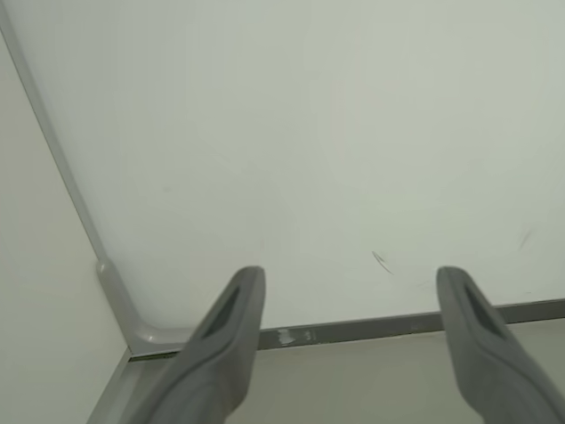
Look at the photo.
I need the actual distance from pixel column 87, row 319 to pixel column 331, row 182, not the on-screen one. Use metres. 0.469
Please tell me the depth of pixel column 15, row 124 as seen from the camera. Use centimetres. 69.4
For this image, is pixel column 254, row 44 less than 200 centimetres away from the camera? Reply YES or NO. YES
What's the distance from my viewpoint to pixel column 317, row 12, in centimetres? 63.3
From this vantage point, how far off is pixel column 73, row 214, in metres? 0.791
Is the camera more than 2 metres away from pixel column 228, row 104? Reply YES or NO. NO
